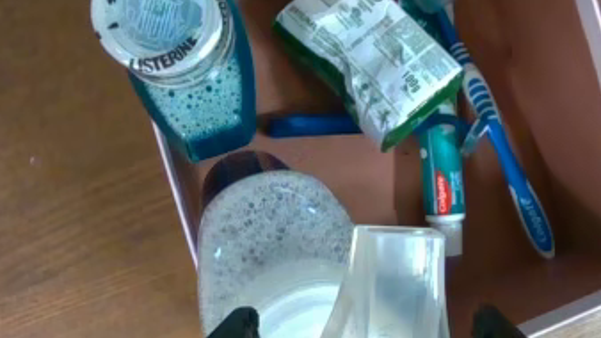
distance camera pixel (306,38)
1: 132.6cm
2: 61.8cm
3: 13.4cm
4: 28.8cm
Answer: 4
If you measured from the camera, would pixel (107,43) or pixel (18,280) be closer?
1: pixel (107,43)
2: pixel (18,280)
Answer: 1
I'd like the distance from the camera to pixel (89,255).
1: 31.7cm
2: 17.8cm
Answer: 1
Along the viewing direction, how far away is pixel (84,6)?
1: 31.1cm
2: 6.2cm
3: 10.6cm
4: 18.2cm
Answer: 1
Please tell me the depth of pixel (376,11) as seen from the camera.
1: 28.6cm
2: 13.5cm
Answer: 1
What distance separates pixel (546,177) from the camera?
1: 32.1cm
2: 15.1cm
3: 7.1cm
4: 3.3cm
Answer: 1
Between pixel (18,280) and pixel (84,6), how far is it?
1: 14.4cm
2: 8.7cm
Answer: 1
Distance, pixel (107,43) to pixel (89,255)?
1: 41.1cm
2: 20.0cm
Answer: 2
